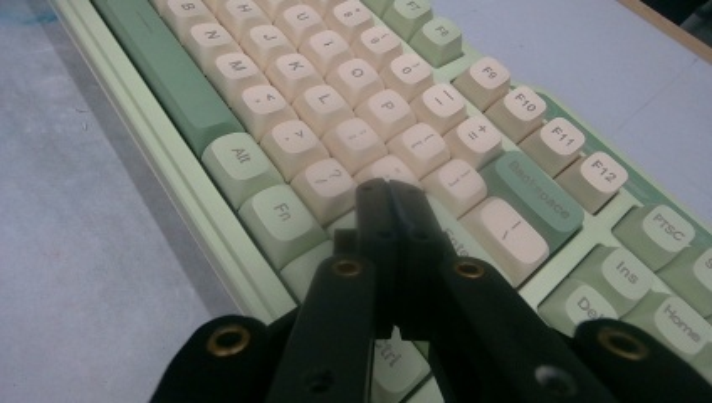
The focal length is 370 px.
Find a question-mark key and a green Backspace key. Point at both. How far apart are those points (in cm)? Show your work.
Question-mark key: pixel (326, 182), depth ~ 11.3 cm
Green Backspace key: pixel (531, 195), depth ~ 12.2 cm
Gap across the image ~ 6.8 cm
Depth gap = 12.2 - 11.3 = 0.9 cm
Total distance = sqrt(gap across the image**2 + depth gap**2) = sqrt(6.8**2 + 0.9**2) = 6.9 cm
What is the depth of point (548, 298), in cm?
11.4
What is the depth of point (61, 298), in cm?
10.7
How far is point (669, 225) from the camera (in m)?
0.122
